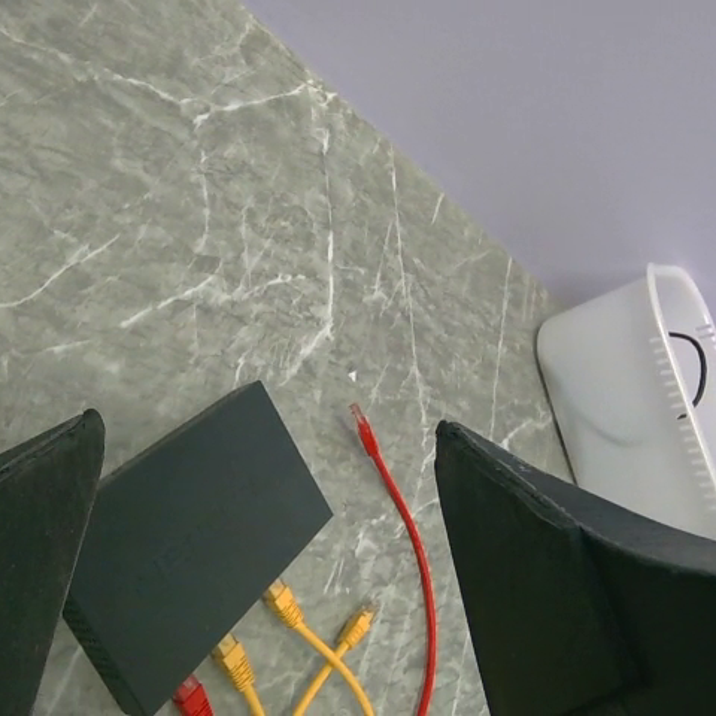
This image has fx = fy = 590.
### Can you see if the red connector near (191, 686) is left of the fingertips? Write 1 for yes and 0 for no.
1

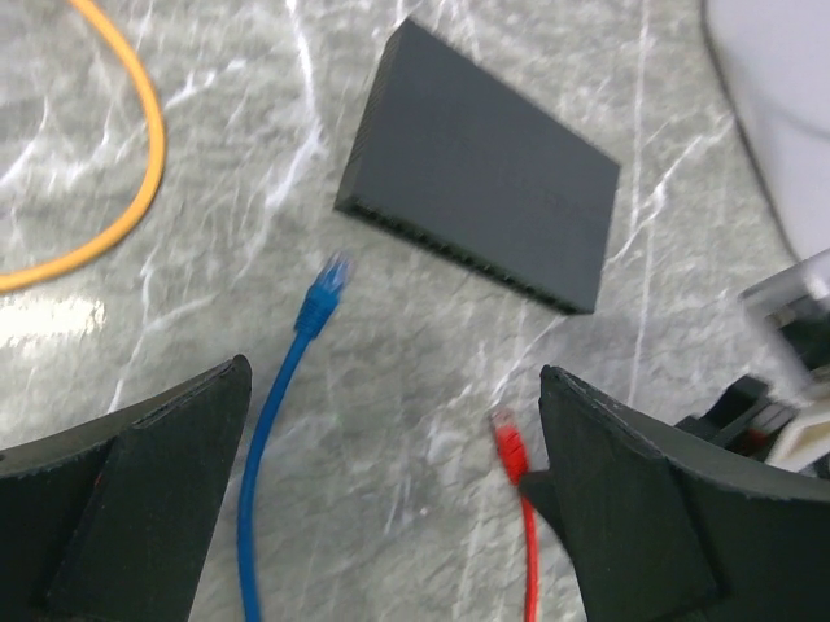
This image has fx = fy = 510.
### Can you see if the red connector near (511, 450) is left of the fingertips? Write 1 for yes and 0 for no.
0

